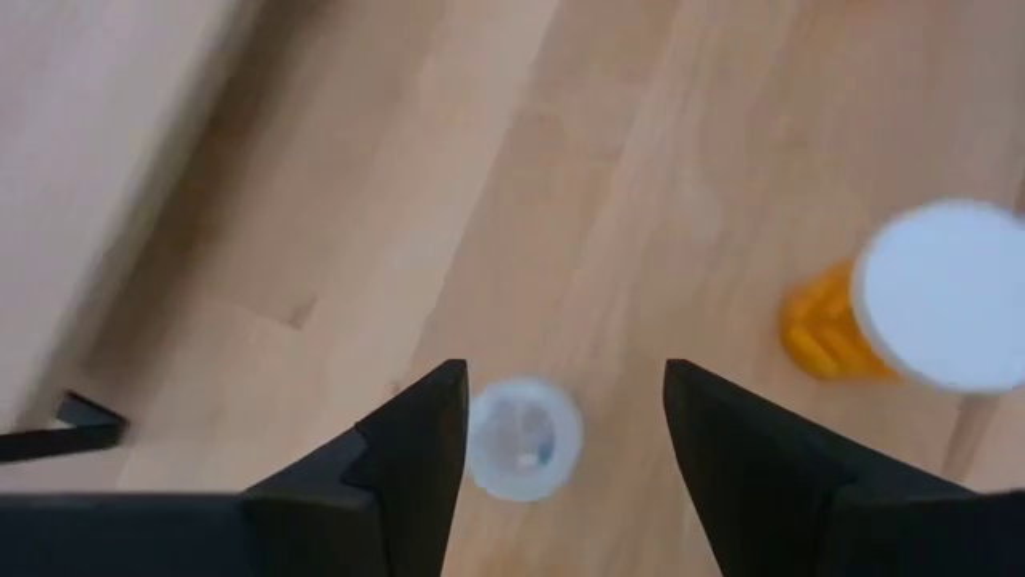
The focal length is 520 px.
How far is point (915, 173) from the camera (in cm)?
19.0
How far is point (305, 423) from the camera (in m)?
0.196
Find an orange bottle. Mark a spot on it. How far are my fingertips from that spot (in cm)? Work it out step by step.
Where the fingertips would meet: at (564, 384), depth ≈ 11.0 cm
Orange bottle: at (939, 305), depth ≈ 12.0 cm
Ahead = object depth - fingertip depth = 12.0 - 11.0 = 1.0 cm
Right of the fingertips ≈ 8.9 cm
Down from the fingertips ≈ -1.6 cm
Straight-line distance = sqrt(ahead^2 + right^2 + down^2) = sqrt(1.0^2 + 8.9^2 + (-1.6)^2) = 9.1 cm
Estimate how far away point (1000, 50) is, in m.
0.195
